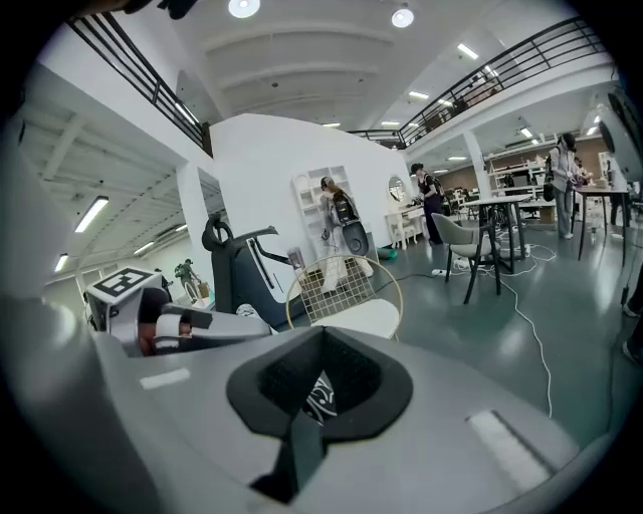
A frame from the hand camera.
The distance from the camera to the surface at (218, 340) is 10 cm.
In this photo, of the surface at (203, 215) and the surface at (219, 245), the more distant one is the surface at (203, 215).
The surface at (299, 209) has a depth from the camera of 255 cm.
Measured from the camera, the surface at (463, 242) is 88 cm away.
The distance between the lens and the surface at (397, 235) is 285 cm.
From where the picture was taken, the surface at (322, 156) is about 250 cm away.
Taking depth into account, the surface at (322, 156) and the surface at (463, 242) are 259 cm apart.
